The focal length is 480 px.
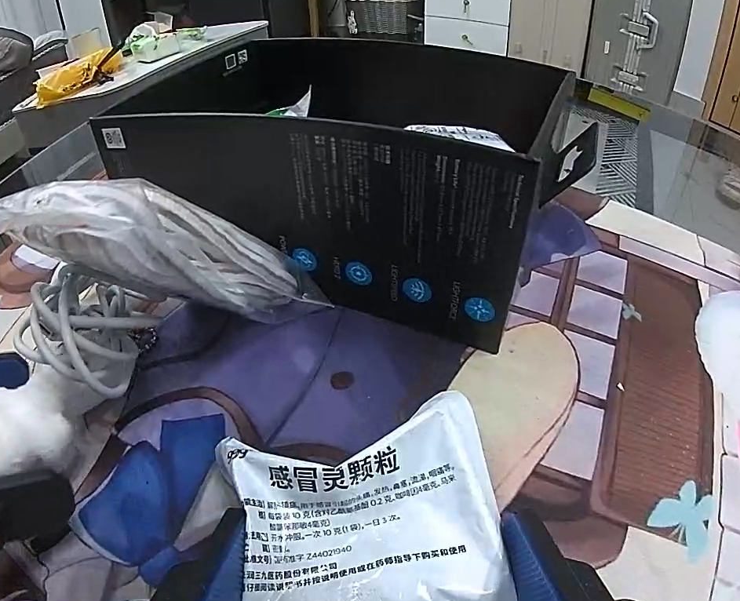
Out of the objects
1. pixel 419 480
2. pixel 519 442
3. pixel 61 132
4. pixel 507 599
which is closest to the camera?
pixel 507 599

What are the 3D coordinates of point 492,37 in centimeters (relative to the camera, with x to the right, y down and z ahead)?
(46.5, -107.9, 168.2)

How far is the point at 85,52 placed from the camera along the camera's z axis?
1055 millimetres

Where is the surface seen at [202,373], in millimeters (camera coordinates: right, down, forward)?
(-59, 24, 161)

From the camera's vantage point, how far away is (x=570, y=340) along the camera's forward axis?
0.168 metres

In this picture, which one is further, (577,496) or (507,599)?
(577,496)

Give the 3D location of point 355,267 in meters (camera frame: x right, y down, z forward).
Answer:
(-0.005, -0.011, 0.167)

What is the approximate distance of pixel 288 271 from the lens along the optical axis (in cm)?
16.3

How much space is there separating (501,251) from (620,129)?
1.224 ft

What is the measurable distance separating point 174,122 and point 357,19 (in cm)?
219.7

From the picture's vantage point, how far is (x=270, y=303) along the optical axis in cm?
16.1

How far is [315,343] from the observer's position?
16.9cm

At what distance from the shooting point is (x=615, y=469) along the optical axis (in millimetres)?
128

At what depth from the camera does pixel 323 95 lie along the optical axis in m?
0.252

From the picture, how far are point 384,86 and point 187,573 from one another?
0.231 metres

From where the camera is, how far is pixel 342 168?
0.462 feet

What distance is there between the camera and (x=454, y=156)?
0.123m

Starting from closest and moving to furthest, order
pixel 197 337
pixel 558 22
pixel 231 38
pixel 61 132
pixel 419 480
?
pixel 419 480 < pixel 197 337 < pixel 61 132 < pixel 231 38 < pixel 558 22

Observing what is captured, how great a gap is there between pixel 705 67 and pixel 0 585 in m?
2.562

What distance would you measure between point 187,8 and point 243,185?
8.714ft

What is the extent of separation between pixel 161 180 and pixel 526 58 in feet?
6.187

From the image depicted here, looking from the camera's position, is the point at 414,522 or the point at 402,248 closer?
the point at 414,522

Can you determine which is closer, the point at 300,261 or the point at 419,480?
the point at 419,480
